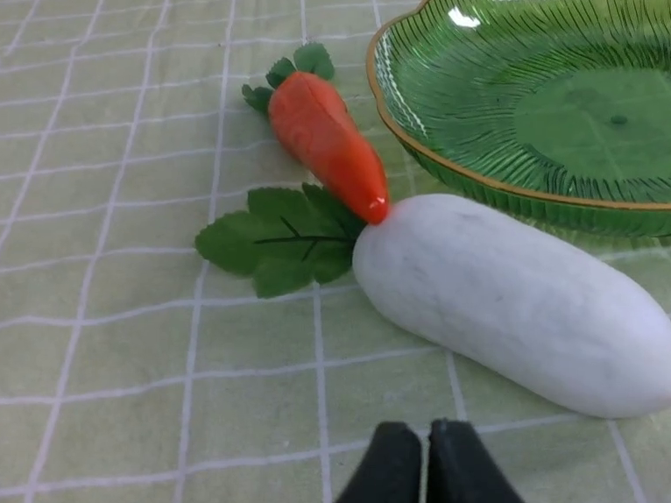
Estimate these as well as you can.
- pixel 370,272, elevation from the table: 3.0 centimeters
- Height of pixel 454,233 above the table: 4.8 centimeters
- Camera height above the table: 22.0 centimeters
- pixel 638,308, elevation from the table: 4.0 centimeters
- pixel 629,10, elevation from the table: 1.5 centimeters
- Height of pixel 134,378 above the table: 0.0 centimeters
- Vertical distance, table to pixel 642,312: 3.9 centimeters
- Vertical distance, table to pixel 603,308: 4.3 centimeters
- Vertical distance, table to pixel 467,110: 0.0 centimeters
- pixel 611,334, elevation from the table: 4.0 centimeters
